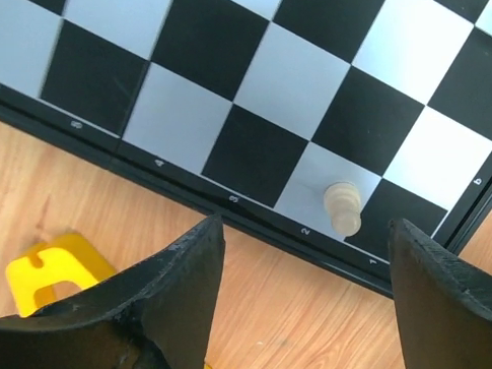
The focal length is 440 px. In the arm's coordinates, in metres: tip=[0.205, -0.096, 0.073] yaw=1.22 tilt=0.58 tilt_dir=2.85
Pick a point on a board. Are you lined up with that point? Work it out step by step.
Board: pixel (257, 63)
Where the gripper would land: (311, 182)
Gap right in the image ≈ -0.022 m
Gap up in the image ≈ 0.051 m
Image right, in the arm's axes = (cos(yaw), sin(yaw)) = (cos(1.22), sin(1.22)) = (0.344, 0.939)
Image up, in the arm's axes = (-sin(yaw), cos(yaw)) = (-0.939, 0.344)
Move = gap right · image right + gap up · image up = -0.022 · (0.344, 0.939) + 0.051 · (-0.939, 0.344) = (-0.055, -0.003) m
Target = tip + move = (0.205, -0.096) + (-0.055, -0.003) = (0.150, -0.099) m
Length of the move = √((-0.055)² + (-0.003)²) = 0.055 m
Lined up (within 0.02 m)? 0.055 ≥ 0.02, so no
